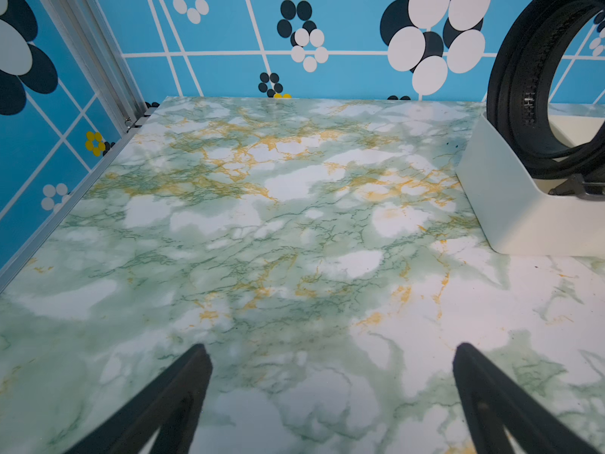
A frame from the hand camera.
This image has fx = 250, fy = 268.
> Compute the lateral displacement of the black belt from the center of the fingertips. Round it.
right by 19 cm
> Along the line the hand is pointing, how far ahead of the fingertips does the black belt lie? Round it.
~20 cm
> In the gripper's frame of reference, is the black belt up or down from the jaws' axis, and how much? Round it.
up by 11 cm
